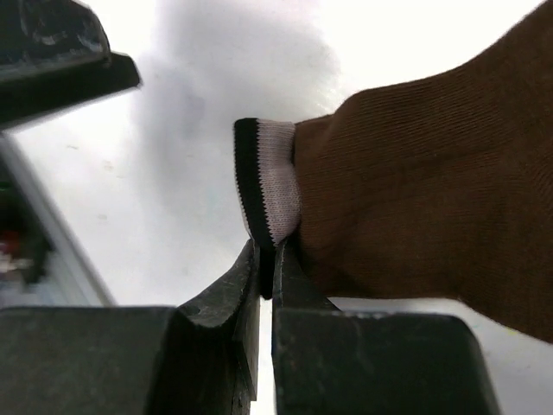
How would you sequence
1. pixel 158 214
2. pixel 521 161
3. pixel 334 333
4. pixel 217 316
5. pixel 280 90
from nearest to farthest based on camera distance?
pixel 334 333 < pixel 217 316 < pixel 521 161 < pixel 280 90 < pixel 158 214

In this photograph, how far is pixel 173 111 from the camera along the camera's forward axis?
0.687 ft

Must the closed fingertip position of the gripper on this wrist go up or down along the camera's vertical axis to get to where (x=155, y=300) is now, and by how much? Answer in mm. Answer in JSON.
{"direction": "down", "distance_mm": 45}

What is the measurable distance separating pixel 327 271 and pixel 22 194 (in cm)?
33.5

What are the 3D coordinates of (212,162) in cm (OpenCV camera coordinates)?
(-3.9, -2.4, 19.0)

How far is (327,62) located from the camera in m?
0.146

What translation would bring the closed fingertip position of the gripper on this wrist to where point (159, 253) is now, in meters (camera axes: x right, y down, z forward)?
(-0.076, 0.013, 0.072)

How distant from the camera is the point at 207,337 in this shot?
0.149 feet

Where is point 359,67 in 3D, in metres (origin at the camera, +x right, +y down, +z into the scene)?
(0.031, -0.057, 0.138)

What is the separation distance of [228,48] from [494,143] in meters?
0.137

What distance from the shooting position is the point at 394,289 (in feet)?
0.409

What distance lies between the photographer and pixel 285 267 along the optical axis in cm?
10.7

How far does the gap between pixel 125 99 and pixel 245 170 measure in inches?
6.17

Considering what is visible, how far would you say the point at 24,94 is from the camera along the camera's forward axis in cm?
14.7

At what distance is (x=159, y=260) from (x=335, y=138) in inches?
5.92

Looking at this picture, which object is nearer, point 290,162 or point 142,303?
point 290,162

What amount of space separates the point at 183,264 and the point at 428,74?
0.164m

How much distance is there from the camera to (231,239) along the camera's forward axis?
18.3cm

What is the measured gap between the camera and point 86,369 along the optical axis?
3.0 cm

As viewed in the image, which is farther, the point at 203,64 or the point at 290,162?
the point at 203,64

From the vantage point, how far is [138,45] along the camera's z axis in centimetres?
22.9

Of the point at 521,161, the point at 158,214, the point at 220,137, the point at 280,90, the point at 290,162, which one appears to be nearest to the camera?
the point at 521,161

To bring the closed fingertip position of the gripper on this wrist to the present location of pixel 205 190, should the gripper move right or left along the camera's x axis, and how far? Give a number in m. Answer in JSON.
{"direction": "left", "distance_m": 0.039}

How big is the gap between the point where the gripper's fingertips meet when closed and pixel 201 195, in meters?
0.067

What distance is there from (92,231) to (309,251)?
219 millimetres

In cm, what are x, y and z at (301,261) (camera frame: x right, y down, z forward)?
(0.7, 2.2, 13.6)
